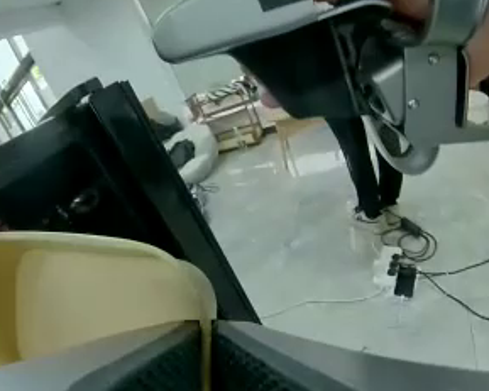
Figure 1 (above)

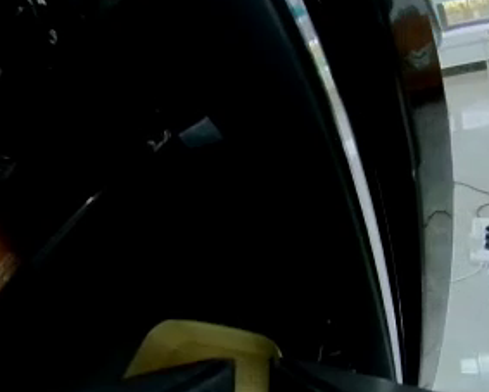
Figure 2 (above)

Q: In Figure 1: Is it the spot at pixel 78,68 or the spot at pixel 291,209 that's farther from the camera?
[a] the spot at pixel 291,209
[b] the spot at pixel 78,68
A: b
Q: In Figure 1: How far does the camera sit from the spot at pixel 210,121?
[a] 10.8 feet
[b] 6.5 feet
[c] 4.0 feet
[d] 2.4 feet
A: a
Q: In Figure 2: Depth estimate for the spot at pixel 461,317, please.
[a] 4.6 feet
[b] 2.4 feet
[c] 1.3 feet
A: b
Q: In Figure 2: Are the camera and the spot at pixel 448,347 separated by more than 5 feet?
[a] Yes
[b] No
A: b
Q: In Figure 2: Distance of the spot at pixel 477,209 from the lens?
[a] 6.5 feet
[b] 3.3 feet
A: b
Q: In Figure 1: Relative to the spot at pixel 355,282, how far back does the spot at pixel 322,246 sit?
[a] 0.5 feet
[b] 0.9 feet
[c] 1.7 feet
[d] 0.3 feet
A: b
